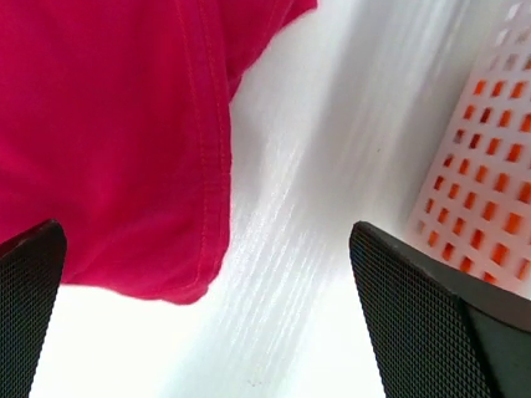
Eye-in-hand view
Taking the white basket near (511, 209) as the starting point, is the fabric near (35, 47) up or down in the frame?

Up

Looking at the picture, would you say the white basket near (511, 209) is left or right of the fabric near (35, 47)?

Right

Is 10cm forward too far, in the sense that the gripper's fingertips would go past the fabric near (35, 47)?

Yes

